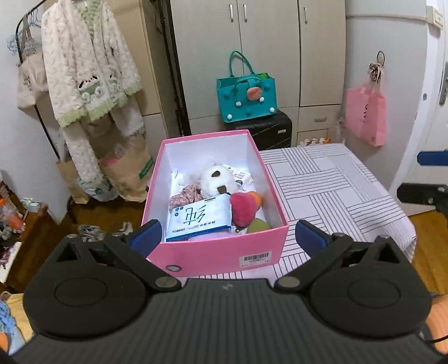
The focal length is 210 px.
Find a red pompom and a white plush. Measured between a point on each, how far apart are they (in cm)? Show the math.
Red pompom: at (245, 206), depth: about 36.8 cm
White plush: at (210, 183), depth: about 40.6 cm
Difference in the image plane: about 7.5 cm
Depth difference = 40.6 - 36.8 = 3.8 cm
Total distance = sqrt(difference in the image plane^2 + depth difference^2) = sqrt(7.5^2 + 3.8^2) = 8.4 cm
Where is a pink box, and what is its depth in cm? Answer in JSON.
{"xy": [184, 154], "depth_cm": 50.3}
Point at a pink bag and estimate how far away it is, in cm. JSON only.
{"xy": [366, 102], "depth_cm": 91.0}
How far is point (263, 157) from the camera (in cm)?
58.5
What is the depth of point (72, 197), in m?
1.19
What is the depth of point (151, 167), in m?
1.25
